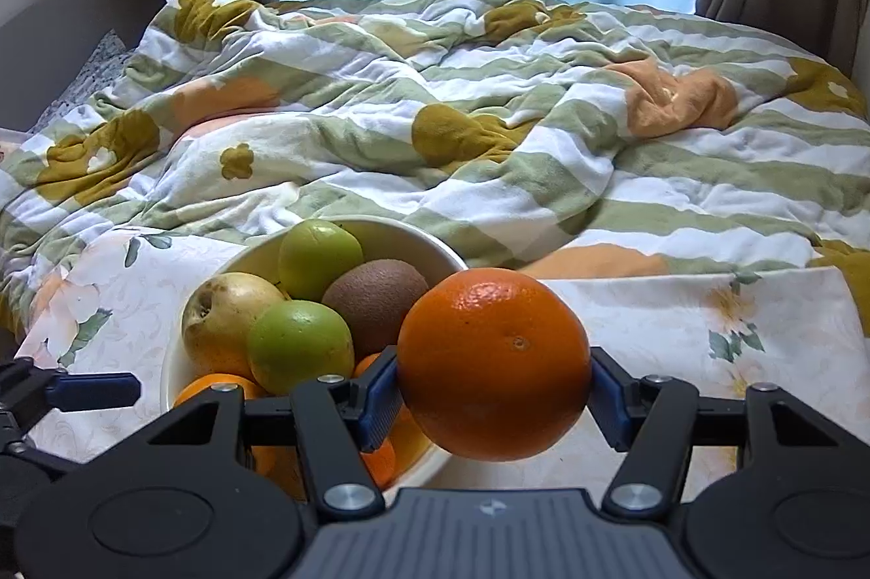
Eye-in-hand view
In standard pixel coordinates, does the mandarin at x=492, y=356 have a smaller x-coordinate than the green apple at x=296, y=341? no
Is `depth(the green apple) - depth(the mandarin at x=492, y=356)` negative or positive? positive
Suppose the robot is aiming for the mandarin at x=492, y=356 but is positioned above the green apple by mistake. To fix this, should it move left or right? right
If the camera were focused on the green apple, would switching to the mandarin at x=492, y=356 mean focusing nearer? yes
